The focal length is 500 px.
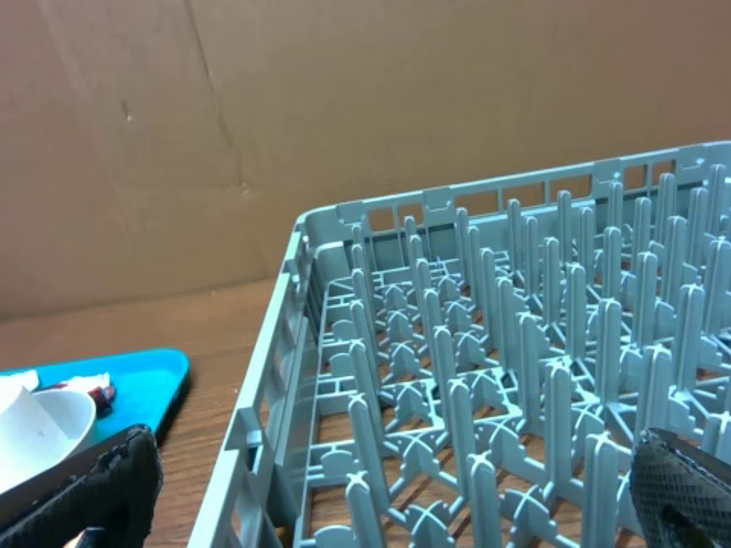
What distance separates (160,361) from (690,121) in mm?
650

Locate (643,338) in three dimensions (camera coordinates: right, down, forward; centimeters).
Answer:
(21.0, 4.9, 36.1)

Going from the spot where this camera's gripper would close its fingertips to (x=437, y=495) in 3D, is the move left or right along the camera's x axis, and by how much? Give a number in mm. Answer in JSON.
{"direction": "right", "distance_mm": 38}

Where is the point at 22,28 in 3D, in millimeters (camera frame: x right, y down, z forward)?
(-352, -253, 523)

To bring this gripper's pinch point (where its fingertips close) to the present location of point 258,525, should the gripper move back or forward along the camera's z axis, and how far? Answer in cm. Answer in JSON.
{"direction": "forward", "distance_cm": 13.3}

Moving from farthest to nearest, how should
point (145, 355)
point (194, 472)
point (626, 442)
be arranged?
point (145, 355)
point (194, 472)
point (626, 442)

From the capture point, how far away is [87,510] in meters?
0.08

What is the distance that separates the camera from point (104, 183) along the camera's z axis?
598 mm

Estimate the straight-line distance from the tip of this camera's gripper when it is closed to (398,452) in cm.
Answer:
23.7

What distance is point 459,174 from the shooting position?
594 mm

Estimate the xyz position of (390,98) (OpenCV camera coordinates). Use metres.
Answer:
(0.029, -0.199, 0.556)

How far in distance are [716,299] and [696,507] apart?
373 mm

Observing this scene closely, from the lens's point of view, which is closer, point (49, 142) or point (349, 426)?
point (349, 426)

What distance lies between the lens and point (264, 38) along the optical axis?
52.8 centimetres

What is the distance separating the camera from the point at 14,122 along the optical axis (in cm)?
56.7

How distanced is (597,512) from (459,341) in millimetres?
187

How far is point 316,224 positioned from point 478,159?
214 millimetres

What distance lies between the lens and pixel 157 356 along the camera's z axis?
0.48 meters

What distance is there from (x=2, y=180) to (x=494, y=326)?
58.4 centimetres

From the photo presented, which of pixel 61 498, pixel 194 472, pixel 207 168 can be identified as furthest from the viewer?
pixel 207 168

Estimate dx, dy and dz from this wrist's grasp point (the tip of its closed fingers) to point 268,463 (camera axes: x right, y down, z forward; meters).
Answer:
(-0.055, 0.063, 0.162)

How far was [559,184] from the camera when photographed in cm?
53.5

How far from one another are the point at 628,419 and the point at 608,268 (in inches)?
5.71

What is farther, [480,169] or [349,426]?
[480,169]

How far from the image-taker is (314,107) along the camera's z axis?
560 mm

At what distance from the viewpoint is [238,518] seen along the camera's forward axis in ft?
0.70

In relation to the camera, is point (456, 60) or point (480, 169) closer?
point (456, 60)
